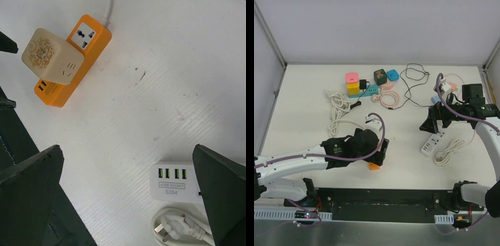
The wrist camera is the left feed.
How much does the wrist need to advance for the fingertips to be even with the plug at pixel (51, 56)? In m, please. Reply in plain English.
Only counting the approach direction, the plug at pixel (51, 56) is forward of the fingertip plane by 0.172 m.
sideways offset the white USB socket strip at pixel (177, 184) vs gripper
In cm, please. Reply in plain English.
The lateral move that lines the hand up with the white USB socket strip at pixel (177, 184) is 6.2 cm to the right.
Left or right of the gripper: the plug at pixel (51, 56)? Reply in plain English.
Horizontally, the plug at pixel (51, 56) is offset from the gripper to the left.
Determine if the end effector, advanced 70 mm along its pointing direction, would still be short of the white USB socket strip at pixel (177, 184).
No.
